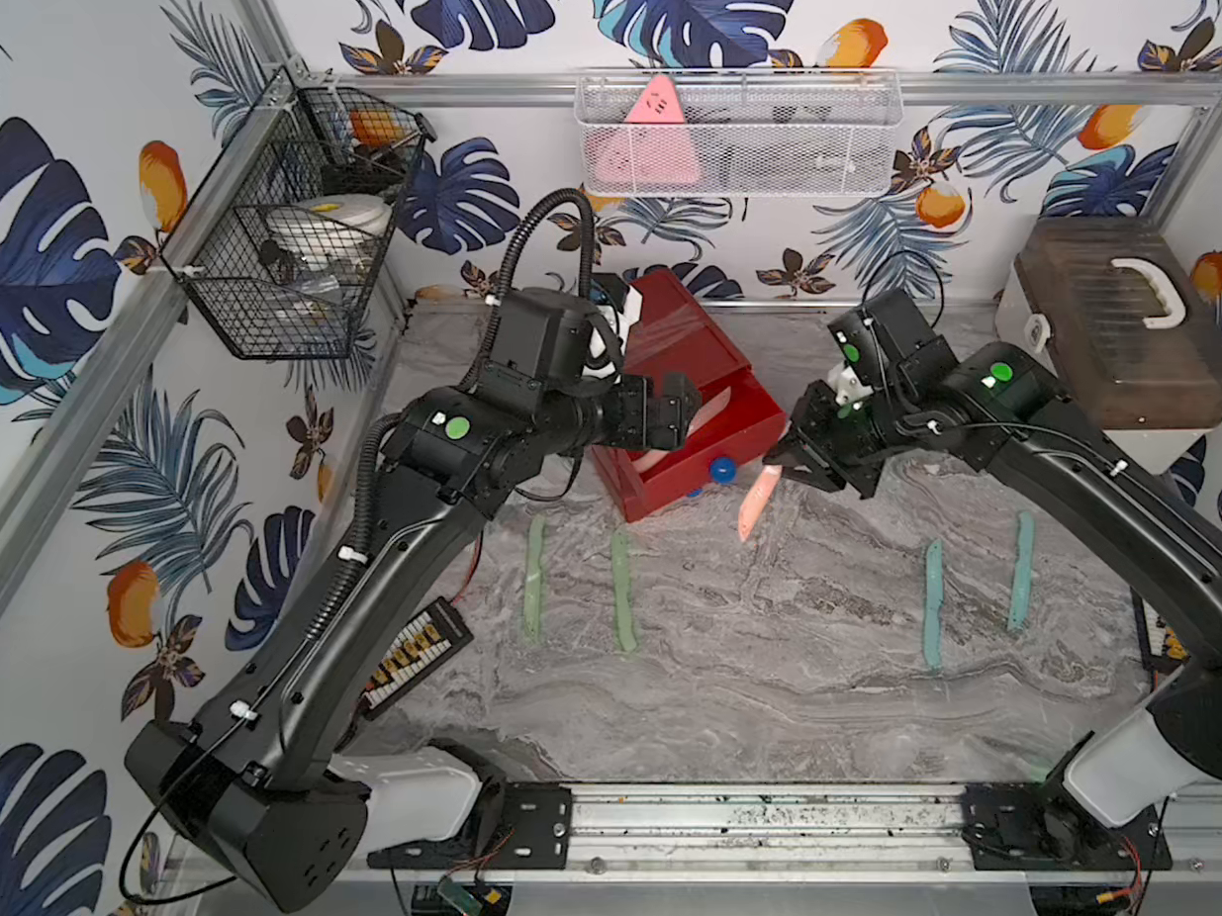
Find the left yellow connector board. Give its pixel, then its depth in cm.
(456, 633), 87.6 cm
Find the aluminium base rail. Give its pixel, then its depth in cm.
(621, 833), 77.2 cm
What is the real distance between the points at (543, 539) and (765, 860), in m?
0.450
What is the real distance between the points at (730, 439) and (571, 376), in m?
0.305
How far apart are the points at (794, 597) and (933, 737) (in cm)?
21.7
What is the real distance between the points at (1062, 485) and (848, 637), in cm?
48.0
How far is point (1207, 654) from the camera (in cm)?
44.7
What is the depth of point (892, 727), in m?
0.831
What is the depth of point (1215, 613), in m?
0.434
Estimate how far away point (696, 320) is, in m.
0.918
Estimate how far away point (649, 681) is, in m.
0.861
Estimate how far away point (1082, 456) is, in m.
0.476
